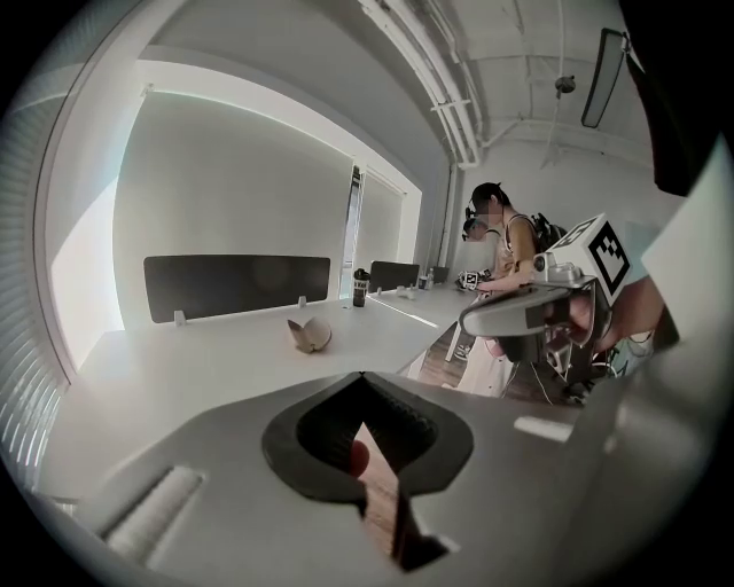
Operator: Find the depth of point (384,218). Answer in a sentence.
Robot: Point (384,218) lies at roughly 1.5 metres from the camera.
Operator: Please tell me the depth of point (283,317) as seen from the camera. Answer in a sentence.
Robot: The depth at point (283,317) is 0.7 metres.
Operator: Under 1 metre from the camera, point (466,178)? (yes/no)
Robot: No
